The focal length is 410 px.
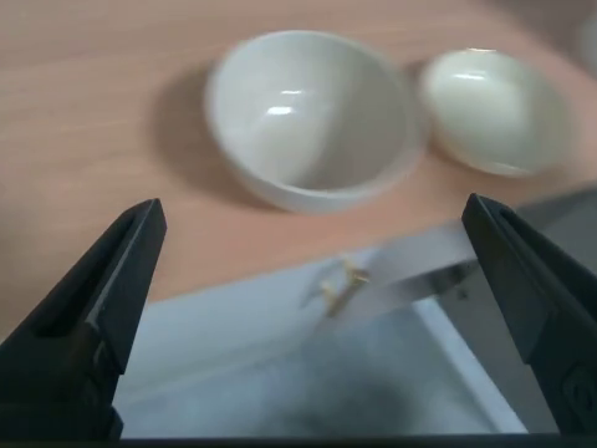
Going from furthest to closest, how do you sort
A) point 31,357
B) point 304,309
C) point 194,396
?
1. point 194,396
2. point 304,309
3. point 31,357

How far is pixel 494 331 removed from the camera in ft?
3.080

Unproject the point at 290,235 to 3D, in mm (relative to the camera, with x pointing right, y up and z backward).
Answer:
(-6, -9, -311)

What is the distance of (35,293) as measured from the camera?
26.7 centimetres

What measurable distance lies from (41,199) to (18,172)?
0.112 feet

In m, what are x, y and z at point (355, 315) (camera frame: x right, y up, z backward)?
(0.140, -0.227, -1.010)

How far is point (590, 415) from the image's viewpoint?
0.078 m

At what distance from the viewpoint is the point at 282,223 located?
1.035 ft

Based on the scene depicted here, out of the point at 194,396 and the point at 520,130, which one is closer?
the point at 520,130

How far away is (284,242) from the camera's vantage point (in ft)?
1.011

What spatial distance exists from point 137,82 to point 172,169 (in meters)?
0.106

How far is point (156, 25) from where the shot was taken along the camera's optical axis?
413mm

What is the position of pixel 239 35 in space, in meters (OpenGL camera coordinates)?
(-0.061, 0.195, -0.420)

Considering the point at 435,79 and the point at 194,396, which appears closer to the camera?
the point at 435,79

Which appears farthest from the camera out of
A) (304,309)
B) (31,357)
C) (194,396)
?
(194,396)

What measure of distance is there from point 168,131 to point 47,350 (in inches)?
11.80

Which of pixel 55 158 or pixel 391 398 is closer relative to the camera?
pixel 55 158

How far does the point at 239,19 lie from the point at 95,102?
0.181m

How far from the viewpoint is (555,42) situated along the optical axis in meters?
0.494

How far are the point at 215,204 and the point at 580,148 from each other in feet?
1.124

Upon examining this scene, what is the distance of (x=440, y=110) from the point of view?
0.365 meters

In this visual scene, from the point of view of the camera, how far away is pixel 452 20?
18.99 inches

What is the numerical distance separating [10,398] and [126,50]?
15.73 inches
